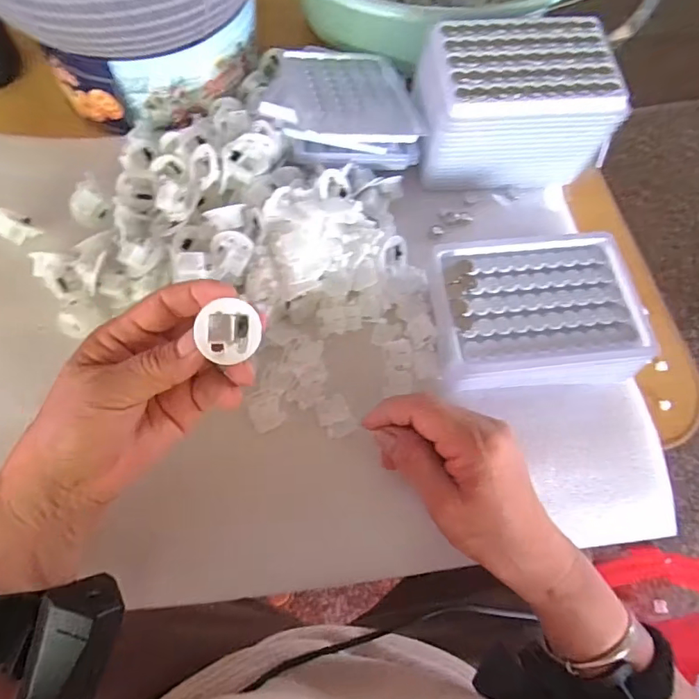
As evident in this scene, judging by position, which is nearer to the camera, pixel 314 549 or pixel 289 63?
pixel 314 549

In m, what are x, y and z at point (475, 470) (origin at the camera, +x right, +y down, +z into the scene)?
(0.067, 0.064, 0.263)

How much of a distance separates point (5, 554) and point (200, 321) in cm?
14.3

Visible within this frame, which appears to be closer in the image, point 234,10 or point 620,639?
point 620,639

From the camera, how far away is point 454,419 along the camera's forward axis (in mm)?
272

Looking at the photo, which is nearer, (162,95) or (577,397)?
(577,397)

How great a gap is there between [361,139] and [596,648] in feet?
1.17

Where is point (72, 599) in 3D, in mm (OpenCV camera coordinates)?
(-131, 118, 234)

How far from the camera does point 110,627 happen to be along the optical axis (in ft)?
0.77

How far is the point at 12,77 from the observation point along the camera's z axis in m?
0.48

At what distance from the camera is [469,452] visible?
265 mm

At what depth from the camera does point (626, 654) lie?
0.882 ft

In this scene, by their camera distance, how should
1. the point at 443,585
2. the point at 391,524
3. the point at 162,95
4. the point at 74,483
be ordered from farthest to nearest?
1. the point at 443,585
2. the point at 162,95
3. the point at 391,524
4. the point at 74,483

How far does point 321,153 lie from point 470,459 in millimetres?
264

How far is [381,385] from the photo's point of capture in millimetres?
345

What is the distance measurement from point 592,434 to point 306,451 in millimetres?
194

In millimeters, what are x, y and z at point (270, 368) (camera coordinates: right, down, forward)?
(-55, 13, 346)

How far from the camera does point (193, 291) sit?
25.2cm

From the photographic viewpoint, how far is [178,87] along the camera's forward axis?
405mm

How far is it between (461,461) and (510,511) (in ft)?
0.12

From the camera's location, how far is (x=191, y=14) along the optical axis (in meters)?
0.35

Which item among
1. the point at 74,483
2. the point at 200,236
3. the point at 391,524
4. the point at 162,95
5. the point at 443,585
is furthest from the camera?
the point at 443,585

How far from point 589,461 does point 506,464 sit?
0.327 feet
